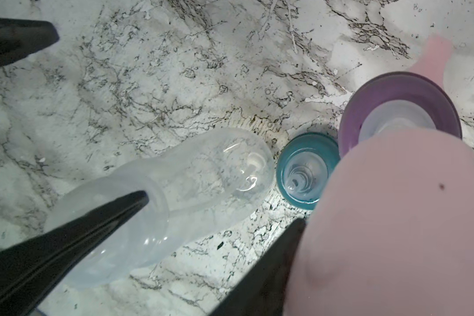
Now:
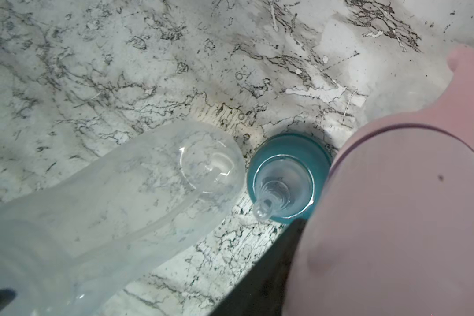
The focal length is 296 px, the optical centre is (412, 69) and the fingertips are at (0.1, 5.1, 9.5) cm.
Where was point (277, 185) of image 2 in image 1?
[302, 169]
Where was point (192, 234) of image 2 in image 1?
[229, 232]
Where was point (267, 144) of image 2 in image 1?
[291, 143]
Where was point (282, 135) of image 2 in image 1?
[303, 135]
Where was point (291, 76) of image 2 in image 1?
[309, 87]
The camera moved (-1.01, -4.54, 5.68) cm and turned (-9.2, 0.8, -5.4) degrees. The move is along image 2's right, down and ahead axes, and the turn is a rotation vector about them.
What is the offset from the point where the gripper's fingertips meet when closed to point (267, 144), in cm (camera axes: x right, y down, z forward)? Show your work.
In image 1: (291, 143)
Lens distortion: small
Without the rotation = (291, 143) rotated by (9.2, -0.8, 5.4) degrees = (285, 83)
Shift in y = 83 - 144 = -61 px
Pixels from centre = 83 - 69 = 14 px
Depth = (focal length * move down - pixels from centre * move ahead) / shift = (296 * (-4.54) - 14 * 5.68) / (-61) = (-1343.84 - 79.52) / (-61) = -1423.36 / (-61) = 23.3 cm
Right of the camera: about -11.4 cm
Down from the camera: about 5.5 cm
From the fingertips = (right, down, depth) - fingertips = (-11.4, 5.5, 23.3) - (0.1, 5.1, 9.5) = (-11.5, 0.4, 13.8) cm
Would closing now pinch that exact spot? no
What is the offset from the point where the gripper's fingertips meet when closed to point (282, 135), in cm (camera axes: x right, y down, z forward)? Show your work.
In image 1: (303, 135)
Lens distortion: small
Without the rotation = (303, 135) rotated by (9.2, -0.8, 5.4) degrees = (297, 76)
Shift in y = 76 - 135 = -59 px
Pixels from centre = 76 - 69 = 7 px
Depth = (focal length * move down - pixels from centre * move ahead) / shift = (296 * (-4.54) - 7 * 5.68) / (-59) = (-1343.84 - 39.76) / (-59) = -1383.6 / (-59) = 23.5 cm
Right of the camera: about -10.2 cm
Down from the camera: about 4.9 cm
From the fingertips = (right, down, depth) - fingertips = (-10.2, 4.9, 23.5) - (0.1, 5.1, 9.5) = (-10.3, -0.2, 14.0) cm
Would closing now pinch that exact spot? no
